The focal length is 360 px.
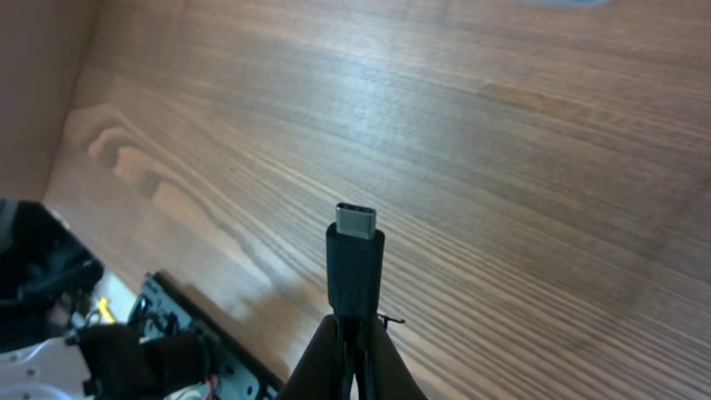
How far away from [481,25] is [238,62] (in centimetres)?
30.8

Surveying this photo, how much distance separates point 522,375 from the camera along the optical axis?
28.5 centimetres

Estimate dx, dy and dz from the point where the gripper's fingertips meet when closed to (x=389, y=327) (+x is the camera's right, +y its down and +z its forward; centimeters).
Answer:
(3.6, 8.7, 24.7)

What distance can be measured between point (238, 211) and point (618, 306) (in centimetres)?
39.1

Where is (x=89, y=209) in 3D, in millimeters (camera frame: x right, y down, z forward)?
(-459, 18, 624)

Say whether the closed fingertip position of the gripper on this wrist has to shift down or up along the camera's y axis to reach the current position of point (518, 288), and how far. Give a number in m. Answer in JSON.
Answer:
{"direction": "down", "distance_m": 0.038}

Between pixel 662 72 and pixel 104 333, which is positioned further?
pixel 104 333

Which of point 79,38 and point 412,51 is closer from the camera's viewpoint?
point 412,51

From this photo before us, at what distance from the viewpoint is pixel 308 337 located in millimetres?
385

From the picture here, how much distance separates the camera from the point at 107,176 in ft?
1.986

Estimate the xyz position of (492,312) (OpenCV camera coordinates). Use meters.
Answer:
(0.118, 0.095, 0.300)

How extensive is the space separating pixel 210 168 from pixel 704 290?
0.499m

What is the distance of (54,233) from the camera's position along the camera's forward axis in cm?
197.5

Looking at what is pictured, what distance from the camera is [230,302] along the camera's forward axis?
44.3 cm

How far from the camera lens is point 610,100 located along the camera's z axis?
274 mm

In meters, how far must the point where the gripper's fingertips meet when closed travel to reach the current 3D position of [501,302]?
0.243

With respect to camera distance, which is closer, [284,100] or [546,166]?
[546,166]

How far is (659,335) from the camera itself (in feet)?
0.812

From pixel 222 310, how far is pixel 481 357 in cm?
30.8

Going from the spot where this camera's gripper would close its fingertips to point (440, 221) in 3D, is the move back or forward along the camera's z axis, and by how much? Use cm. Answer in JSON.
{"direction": "forward", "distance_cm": 23.3}

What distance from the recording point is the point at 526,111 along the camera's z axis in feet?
0.990

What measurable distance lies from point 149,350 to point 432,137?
347mm

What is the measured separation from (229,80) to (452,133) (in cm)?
31.4

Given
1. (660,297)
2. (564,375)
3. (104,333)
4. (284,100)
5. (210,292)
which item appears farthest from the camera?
(210,292)

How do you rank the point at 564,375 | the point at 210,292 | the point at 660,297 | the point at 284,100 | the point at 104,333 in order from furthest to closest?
the point at 210,292 → the point at 284,100 → the point at 104,333 → the point at 564,375 → the point at 660,297

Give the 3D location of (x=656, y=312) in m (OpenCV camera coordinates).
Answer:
(0.212, 0.079, 0.249)

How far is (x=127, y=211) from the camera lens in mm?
567
